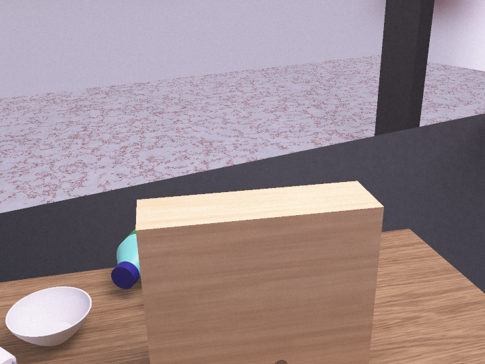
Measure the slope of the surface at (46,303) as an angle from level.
53°
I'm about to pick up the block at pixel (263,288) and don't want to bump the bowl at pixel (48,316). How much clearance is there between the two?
0.074 m
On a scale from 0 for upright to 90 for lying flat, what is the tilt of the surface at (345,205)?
90°
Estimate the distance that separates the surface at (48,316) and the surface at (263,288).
0.271 m
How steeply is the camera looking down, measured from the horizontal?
22°
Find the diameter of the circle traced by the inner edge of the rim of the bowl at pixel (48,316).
0.082 m
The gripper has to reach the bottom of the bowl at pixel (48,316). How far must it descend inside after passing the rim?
0.030 m
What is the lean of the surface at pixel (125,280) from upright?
0°
